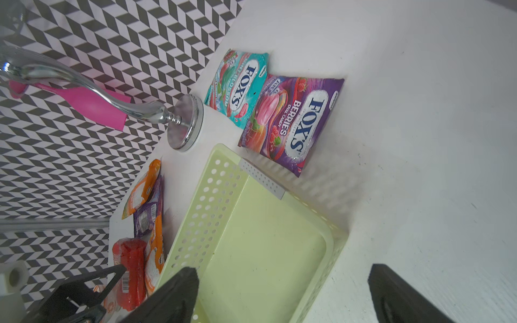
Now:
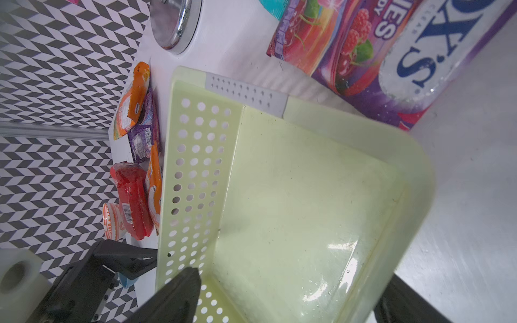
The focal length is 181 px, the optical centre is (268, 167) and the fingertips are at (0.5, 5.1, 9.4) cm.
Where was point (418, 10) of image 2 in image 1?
[292, 125]
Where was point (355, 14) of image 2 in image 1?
[271, 127]
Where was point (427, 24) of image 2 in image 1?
[296, 129]
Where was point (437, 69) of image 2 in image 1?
[303, 144]
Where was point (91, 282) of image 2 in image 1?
out of view
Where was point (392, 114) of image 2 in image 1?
[293, 164]
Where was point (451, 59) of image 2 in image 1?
[307, 140]
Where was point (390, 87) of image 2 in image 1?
[290, 153]
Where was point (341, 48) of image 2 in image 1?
[269, 140]
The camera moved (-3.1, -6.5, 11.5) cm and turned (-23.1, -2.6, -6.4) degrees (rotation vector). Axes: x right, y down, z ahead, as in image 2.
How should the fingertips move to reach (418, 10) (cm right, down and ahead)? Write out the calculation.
Same point in image 1: (292, 125)
Lens distortion: small
With the camera's turn undone = (292, 125) rotated by (23.1, 2.6, 6.4) degrees = (316, 39)
Disparity in x = 316 - 418 = -102 px
Pixels from centre = 316 - 268 = 48 px
Depth = (focal length * move right - pixels from centre * move ahead) / disparity = (181 * (-3.1) - 48 * 11.5) / (-102) = (-561.1 - 552) / (-102) = -1113.1 / (-102) = 10.9 cm
Right of the camera: about 9.1 cm
Down from the camera: about -8.9 cm
From the fingertips = (right, down, depth) - fingertips = (9.1, -8.9, 10.9) - (0.5, 5.1, 9.4) = (8.6, -14.0, 1.5) cm
Would closing now pinch that exact spot? no
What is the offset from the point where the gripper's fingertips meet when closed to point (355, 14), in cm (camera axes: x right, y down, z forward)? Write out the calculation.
Same point in image 1: (271, 127)
Lens distortion: small
With the camera's turn undone = (271, 127) rotated by (23.1, 2.6, 6.4) degrees = (291, 39)
Disparity in x = 291 - 355 = -64 px
Pixels from centre = 291 - 268 = 23 px
Depth = (focal length * move right - pixels from centre * move ahead) / disparity = (181 * (-3.1) - 23 * 11.5) / (-64) = (-561.1 - 264.5) / (-64) = -825.6 / (-64) = 12.9 cm
Right of the camera: about 6.2 cm
Down from the camera: about -10.3 cm
From the fingertips = (right, down, depth) - fingertips = (6.2, -10.3, 12.9) - (0.5, 5.1, 9.4) = (5.7, -15.4, 3.5) cm
Would closing now pinch that exact spot? no
